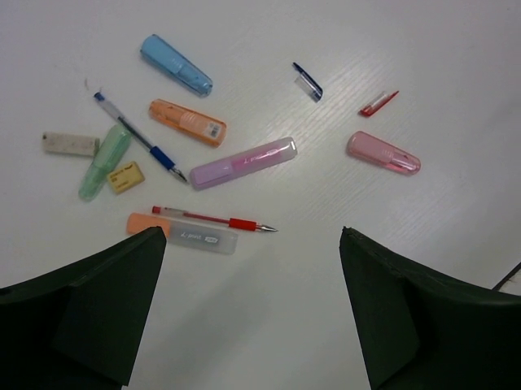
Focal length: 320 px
1. Turn the photo upside down with a half-turn. Is the blue marker located at (107, 106) then to the left or right of the pink marker located at (221, 171)?
A: left
B: right
B
2. Does a push to the left in the image carry the pink marker located at (221, 171) toward or away from the blue marker located at (107, 106)?
A: toward
B: away from
A
